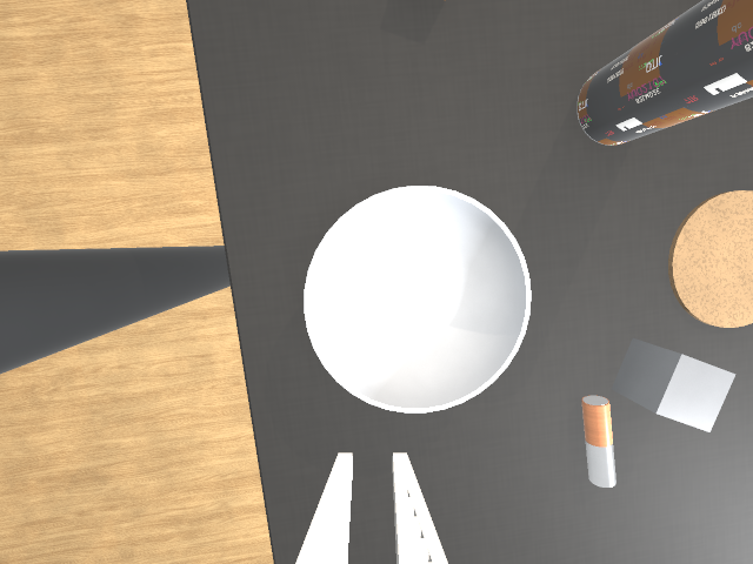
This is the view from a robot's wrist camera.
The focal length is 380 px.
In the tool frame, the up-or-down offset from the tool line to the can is 4.4 in up.
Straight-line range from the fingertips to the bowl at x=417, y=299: 6.4 in.
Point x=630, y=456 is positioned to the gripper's right.
